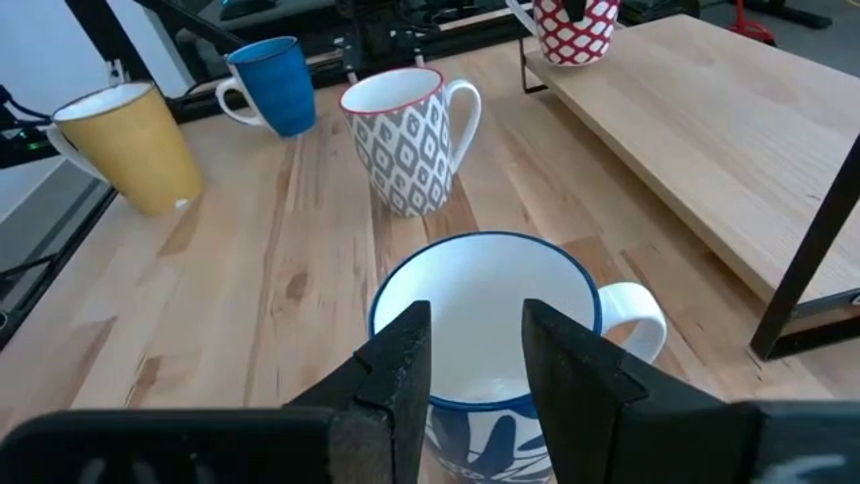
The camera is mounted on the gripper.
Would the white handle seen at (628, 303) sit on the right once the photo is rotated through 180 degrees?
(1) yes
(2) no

2

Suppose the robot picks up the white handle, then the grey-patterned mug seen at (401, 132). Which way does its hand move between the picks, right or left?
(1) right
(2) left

2

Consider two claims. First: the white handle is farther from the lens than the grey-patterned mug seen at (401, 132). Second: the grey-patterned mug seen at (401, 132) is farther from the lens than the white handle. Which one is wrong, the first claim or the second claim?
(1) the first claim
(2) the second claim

1

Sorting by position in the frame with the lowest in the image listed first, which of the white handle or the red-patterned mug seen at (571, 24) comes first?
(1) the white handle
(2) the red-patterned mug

1

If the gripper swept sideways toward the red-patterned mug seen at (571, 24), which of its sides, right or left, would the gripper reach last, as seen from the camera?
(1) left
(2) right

2

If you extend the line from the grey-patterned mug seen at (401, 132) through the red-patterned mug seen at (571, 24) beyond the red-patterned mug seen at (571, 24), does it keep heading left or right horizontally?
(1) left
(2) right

2

